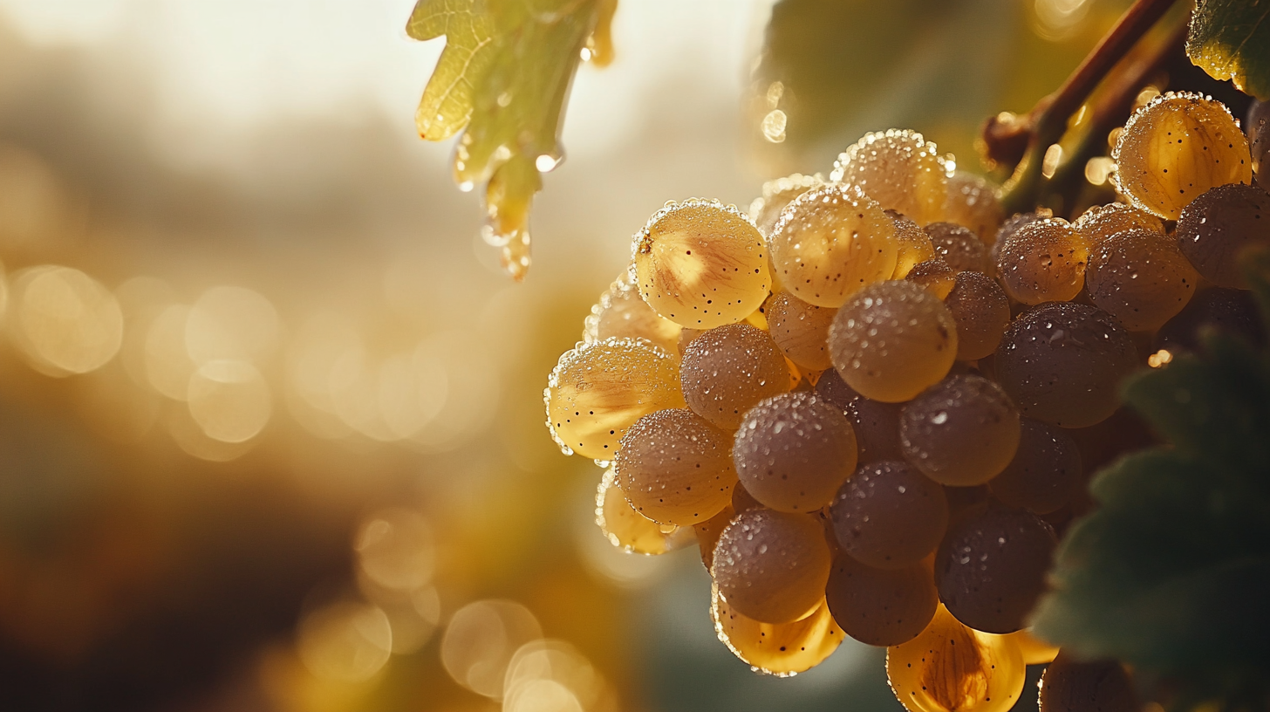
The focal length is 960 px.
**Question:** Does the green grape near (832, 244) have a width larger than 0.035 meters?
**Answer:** no

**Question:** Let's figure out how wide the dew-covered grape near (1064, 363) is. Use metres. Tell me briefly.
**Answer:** Something like 0.016 meters.

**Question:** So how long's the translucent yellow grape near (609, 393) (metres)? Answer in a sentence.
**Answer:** I'd say 0.018 meters.

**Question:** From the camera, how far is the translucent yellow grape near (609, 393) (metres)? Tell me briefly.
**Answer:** Approximately 0.121 meters.

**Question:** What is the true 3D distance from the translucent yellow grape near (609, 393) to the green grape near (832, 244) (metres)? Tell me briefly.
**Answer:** About 0.034 meters apart.

